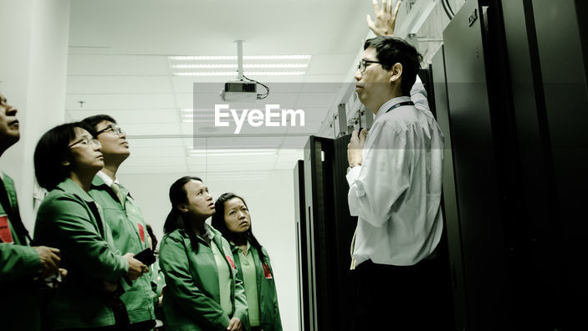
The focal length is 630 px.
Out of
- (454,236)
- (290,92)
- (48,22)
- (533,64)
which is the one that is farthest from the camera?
(290,92)

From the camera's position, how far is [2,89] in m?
2.54

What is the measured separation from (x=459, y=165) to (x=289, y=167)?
5.54 m

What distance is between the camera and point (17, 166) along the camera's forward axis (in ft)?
8.30

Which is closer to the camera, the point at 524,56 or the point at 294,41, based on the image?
the point at 524,56

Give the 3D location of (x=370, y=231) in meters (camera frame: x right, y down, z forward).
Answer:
(0.26, 0.22, 2.13)

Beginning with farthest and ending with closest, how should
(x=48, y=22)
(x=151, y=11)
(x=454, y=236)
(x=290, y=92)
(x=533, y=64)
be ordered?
1. (x=290, y=92)
2. (x=151, y=11)
3. (x=48, y=22)
4. (x=454, y=236)
5. (x=533, y=64)

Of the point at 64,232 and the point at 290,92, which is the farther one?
the point at 290,92

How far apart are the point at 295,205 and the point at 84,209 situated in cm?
336

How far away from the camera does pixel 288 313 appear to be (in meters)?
8.00

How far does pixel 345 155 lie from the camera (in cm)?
396

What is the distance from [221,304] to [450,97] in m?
1.94

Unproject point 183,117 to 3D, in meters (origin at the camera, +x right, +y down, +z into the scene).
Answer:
(-1.42, -0.63, 8.30)

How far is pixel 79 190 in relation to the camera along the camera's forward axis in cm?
238

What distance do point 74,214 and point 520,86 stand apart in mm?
1519

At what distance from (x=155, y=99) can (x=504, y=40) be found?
6.50 metres

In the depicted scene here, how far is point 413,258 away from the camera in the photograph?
206 cm

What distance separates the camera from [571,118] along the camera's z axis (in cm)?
127

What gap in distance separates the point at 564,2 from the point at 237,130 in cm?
309

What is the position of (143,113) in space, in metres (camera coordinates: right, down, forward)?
(-1.91, -0.68, 8.22)

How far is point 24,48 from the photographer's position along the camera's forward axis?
2588 mm

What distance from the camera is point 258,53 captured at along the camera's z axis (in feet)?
21.1

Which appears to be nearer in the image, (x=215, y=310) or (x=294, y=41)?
(x=215, y=310)
